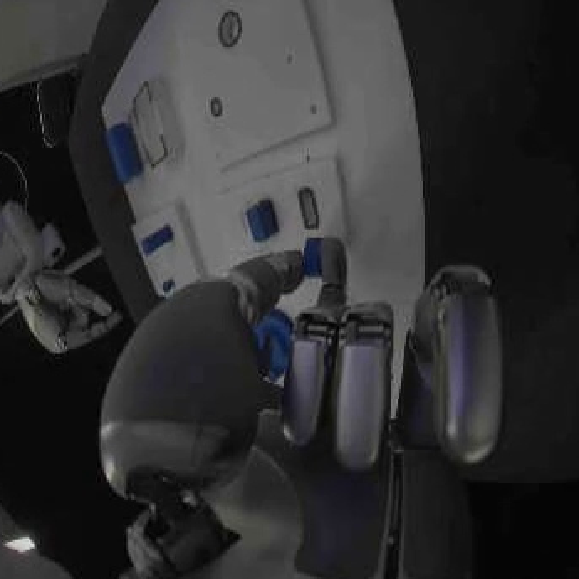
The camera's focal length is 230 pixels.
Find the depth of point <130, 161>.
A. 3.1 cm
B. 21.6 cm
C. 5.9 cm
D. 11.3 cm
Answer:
B.
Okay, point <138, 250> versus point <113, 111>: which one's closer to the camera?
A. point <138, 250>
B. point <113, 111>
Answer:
B.
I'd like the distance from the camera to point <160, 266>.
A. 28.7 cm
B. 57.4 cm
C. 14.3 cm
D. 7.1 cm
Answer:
A.
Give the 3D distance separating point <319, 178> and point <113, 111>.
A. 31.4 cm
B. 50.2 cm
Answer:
A.
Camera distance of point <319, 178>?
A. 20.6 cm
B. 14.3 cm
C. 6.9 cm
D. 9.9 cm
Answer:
B.
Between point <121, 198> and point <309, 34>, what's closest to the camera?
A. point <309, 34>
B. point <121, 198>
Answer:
A.
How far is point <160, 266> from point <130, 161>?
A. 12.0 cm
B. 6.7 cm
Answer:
A.
